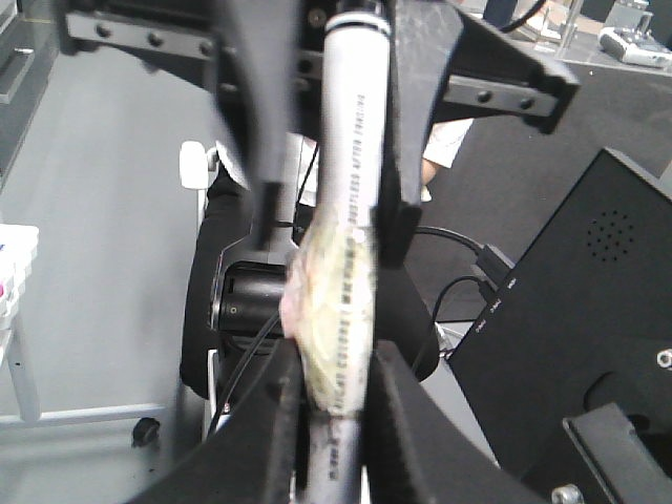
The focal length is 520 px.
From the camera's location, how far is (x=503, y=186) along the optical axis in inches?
55.62

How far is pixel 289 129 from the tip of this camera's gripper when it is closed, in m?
0.059

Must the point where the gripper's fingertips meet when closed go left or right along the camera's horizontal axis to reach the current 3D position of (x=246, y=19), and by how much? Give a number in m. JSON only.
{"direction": "left", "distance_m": 0.022}

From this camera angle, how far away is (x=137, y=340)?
4.870 ft

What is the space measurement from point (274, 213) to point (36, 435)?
1.387m

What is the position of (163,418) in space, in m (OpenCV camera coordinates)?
(-0.435, 0.470, 1.306)

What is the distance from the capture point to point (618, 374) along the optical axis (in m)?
0.245

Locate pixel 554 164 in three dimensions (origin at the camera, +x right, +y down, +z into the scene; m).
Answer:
(0.593, -0.181, 1.416)

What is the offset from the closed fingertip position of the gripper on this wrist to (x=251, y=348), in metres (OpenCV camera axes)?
(-0.083, 0.081, 0.390)

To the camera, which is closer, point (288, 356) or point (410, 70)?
point (288, 356)

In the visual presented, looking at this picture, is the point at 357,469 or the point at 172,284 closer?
the point at 357,469

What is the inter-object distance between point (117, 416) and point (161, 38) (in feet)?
4.212

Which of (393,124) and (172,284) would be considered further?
(172,284)

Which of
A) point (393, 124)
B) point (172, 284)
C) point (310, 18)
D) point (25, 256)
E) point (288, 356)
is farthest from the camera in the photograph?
point (172, 284)

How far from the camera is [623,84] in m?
1.302

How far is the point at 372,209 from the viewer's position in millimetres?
108

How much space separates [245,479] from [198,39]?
131 millimetres

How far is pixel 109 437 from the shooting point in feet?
4.104

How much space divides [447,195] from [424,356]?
0.519 meters

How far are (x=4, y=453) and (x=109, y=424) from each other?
221mm

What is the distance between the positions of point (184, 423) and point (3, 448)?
39.3 cm

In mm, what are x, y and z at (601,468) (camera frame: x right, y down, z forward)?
(90, 81, 178)

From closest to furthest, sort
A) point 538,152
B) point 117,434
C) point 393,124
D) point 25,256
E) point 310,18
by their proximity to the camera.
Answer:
point 393,124 < point 310,18 < point 25,256 < point 117,434 < point 538,152

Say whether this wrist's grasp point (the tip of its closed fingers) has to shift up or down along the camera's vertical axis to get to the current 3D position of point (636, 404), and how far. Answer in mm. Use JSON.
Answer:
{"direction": "down", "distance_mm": 45}

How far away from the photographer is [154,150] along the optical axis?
2309 mm

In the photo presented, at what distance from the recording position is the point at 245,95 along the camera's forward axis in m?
0.123

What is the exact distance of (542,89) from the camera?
174mm
